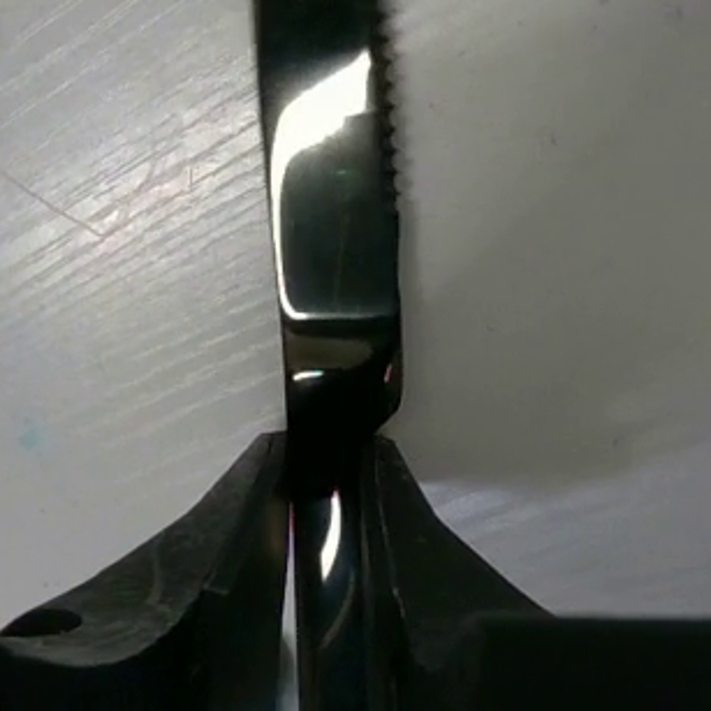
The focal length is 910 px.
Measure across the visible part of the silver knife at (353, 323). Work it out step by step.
Physical size ≈ 1.8 cm
Edges: (282, 328), (398, 320)
Apparent size = √((398 − 282)² + (328 − 320)²) = 116 px
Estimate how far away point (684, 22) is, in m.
0.12
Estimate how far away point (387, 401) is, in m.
0.14
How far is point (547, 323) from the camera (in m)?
0.14
